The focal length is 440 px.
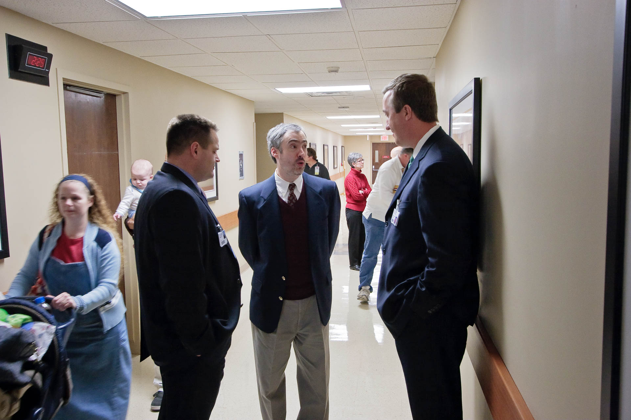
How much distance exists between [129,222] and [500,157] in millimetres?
3039

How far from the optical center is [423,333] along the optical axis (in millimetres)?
1693

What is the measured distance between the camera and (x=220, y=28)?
3201mm

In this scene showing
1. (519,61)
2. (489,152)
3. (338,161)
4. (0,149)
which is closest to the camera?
(519,61)

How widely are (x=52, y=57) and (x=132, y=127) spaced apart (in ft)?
3.37

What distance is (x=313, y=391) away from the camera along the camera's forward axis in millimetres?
2318

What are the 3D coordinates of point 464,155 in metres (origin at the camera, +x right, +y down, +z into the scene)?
(0.58, -0.21, 1.70)

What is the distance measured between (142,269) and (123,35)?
2444mm

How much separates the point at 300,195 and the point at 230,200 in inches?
185

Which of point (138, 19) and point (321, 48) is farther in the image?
point (321, 48)

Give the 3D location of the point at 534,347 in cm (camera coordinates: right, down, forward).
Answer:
(63, 40, 125)

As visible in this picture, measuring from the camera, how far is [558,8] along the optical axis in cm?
103

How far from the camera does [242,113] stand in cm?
732

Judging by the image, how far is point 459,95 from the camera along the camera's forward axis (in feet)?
8.87

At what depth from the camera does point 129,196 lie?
143 inches

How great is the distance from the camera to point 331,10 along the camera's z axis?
112 inches

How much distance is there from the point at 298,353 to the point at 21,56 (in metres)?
2.51

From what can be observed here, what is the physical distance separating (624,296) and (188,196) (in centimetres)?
134

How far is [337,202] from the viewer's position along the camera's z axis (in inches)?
96.3

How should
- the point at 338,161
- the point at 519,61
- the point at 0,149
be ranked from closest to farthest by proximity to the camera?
1. the point at 519,61
2. the point at 0,149
3. the point at 338,161

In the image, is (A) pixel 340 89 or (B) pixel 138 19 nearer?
(B) pixel 138 19

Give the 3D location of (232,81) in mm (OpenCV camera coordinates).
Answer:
(-1061, -1650, 5570)

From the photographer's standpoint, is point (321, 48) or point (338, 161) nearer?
point (321, 48)
